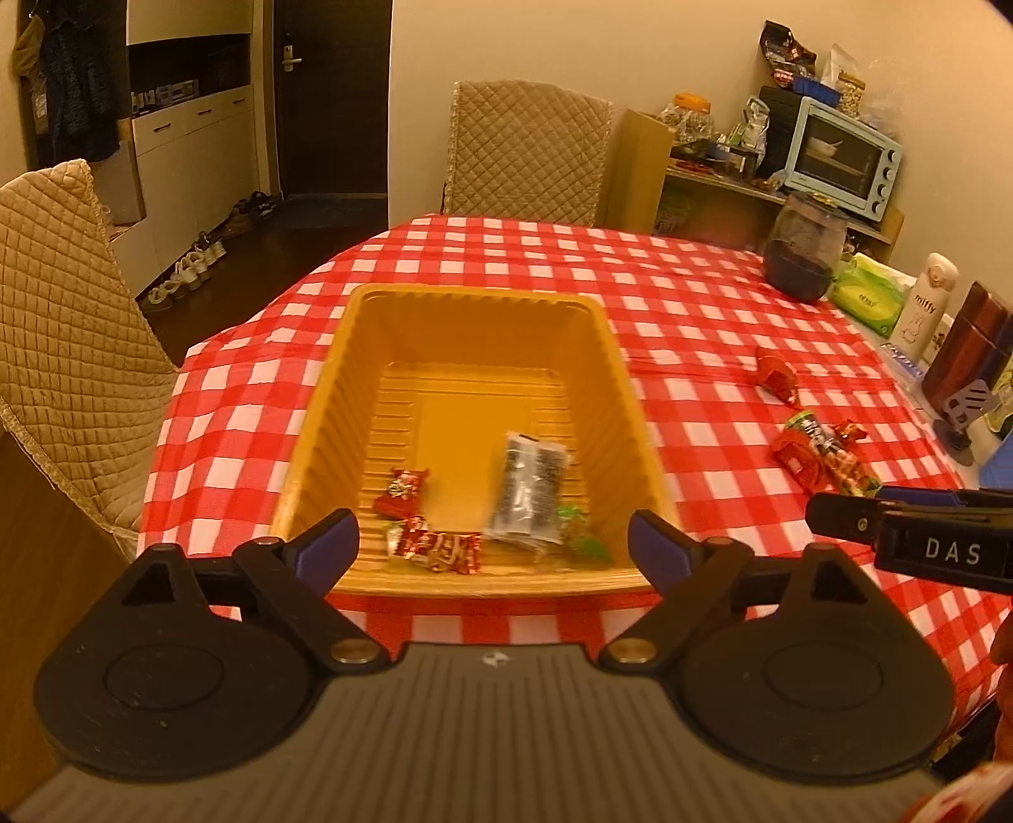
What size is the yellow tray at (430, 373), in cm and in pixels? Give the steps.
True size ≈ 21.2 cm
Edge pixels: (298, 436), (655, 450)
Apparent size = √((655 − 298)² + (450 − 436)²) = 357 px
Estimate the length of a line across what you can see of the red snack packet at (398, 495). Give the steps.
True size ≈ 3.3 cm
Edge pixels: (393, 518), (405, 469)
Apparent size = √((405 − 393)² + (518 − 469)²) = 50 px
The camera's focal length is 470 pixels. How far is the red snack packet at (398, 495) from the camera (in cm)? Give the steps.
Distance = focal length × true size / apparent size = 470 × 3.3 / 50 = 31.0 cm
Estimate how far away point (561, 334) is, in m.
0.409
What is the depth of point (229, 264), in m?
2.138
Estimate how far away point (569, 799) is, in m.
0.034
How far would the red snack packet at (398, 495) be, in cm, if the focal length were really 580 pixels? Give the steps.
Distance = focal length × true size / apparent size = 580 × 3.3 / 50 = 38.3 cm
